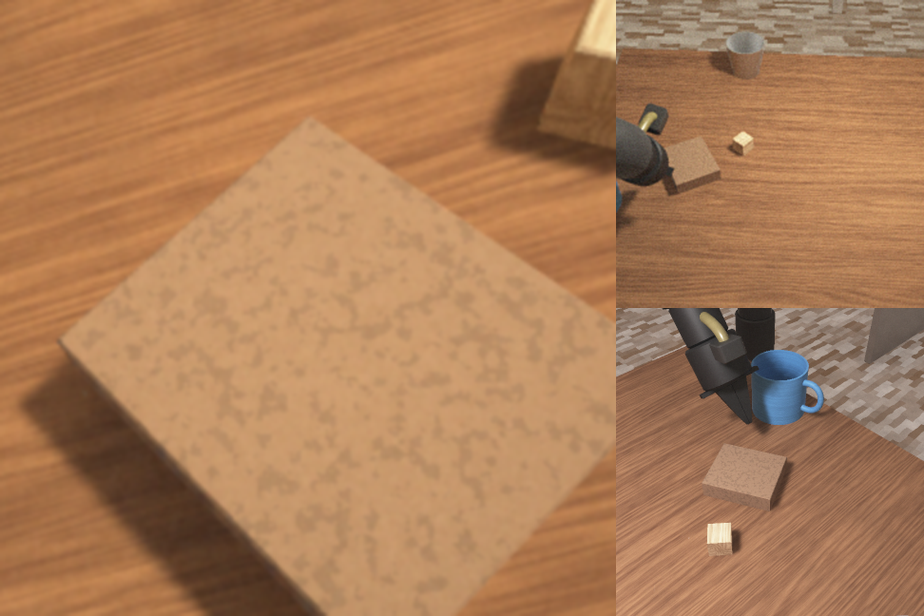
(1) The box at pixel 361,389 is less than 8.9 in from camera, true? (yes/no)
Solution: Yes.
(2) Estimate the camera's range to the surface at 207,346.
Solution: 6.0 in.
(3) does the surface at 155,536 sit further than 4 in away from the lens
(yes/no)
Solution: Yes.
